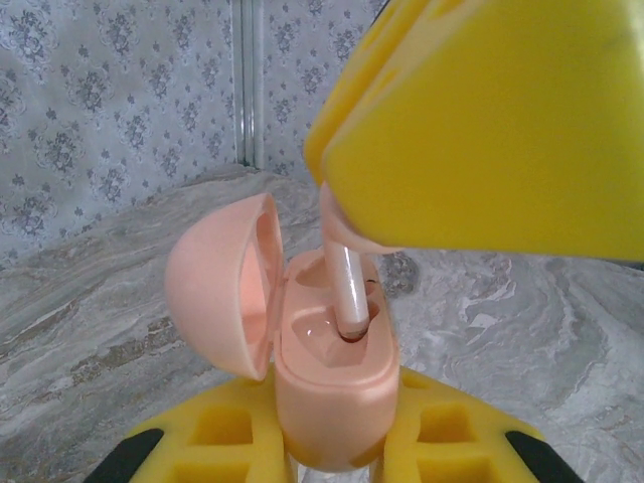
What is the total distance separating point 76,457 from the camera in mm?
271

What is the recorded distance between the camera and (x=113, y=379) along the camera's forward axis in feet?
1.074

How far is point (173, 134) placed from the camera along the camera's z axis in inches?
25.59

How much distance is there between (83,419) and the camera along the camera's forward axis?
0.295 metres

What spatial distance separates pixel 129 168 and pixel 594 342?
25.28 inches

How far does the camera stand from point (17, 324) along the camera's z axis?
0.370 meters

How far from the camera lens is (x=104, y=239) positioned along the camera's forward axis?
504 mm

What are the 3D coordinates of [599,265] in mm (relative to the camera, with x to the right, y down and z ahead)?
(384, 32, 551)

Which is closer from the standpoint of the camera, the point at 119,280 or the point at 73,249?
the point at 119,280

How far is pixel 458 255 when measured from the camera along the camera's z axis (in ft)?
1.786

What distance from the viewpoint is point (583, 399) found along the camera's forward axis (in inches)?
13.69

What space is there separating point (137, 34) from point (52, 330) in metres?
0.409

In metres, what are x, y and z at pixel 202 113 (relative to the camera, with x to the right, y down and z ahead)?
(-0.221, -0.229, 0.699)

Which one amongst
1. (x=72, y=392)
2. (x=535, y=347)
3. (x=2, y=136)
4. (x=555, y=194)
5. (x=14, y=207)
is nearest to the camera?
(x=555, y=194)

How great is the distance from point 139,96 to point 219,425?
0.613 meters

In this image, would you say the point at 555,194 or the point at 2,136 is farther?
the point at 2,136

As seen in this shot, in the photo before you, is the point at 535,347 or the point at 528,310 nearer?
the point at 535,347

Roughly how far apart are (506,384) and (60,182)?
0.562 m

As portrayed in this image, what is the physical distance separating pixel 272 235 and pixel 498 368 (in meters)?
0.355

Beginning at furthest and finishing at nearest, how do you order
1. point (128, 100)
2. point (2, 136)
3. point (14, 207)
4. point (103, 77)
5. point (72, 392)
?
point (128, 100) > point (103, 77) > point (14, 207) > point (2, 136) > point (72, 392)

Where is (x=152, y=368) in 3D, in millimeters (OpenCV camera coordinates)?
(-151, 110, 340)

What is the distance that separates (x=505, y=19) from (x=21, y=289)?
51.3cm

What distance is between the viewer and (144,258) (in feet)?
1.570
